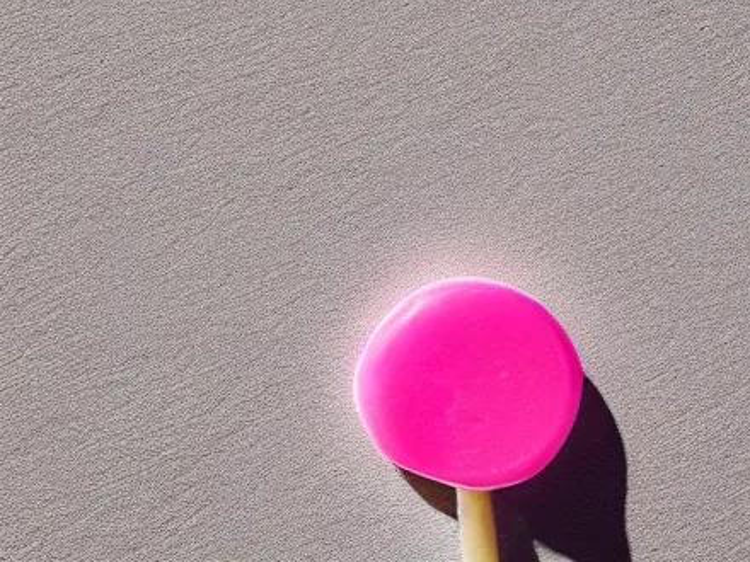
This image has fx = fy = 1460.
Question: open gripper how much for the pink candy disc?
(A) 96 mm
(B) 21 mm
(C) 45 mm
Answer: C

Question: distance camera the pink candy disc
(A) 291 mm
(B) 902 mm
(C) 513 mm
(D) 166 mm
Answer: A

